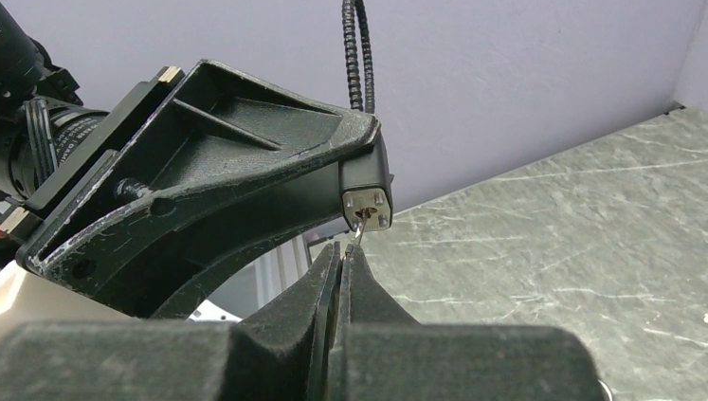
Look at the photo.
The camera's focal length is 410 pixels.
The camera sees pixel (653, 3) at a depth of 59.9 cm.
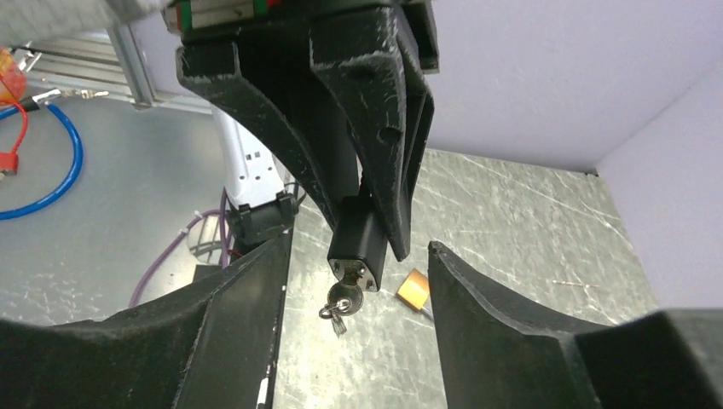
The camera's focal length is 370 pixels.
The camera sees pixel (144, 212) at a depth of 57.4 cm.
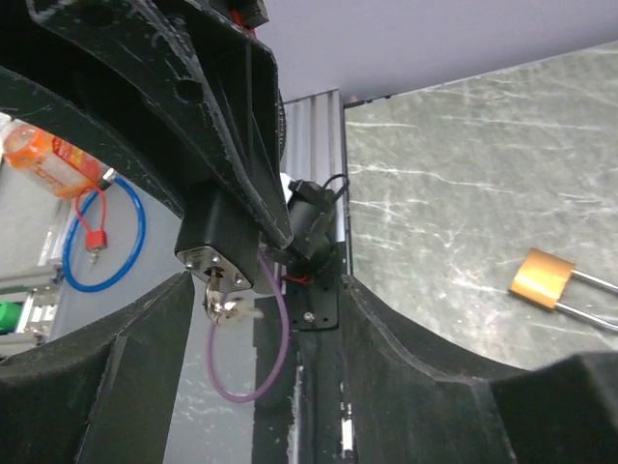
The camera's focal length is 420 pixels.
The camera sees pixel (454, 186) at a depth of 55.8 cm.
